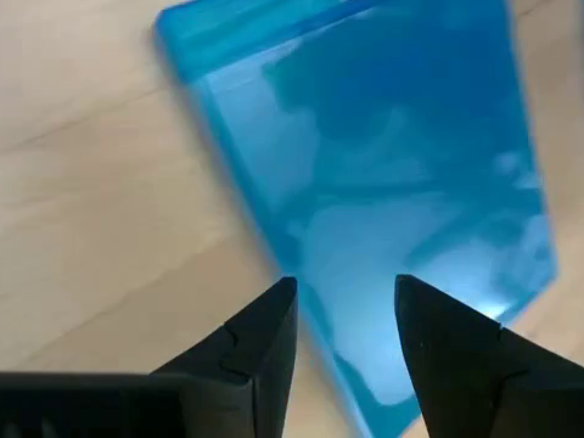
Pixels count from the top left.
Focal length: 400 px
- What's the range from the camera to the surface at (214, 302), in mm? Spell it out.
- One hundred thirty-one millimetres
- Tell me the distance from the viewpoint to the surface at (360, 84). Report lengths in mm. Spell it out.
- One hundred forty-eight millimetres
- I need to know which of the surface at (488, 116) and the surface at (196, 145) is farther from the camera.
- The surface at (488, 116)
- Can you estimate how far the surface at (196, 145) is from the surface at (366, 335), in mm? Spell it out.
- One hundred four millimetres
